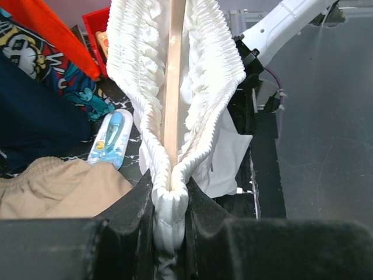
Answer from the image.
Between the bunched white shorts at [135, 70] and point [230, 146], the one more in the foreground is the bunched white shorts at [135, 70].
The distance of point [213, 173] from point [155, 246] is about 40.1 centimetres.
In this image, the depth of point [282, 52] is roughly 66.3 centimetres.
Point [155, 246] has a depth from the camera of 9.9 centimetres.
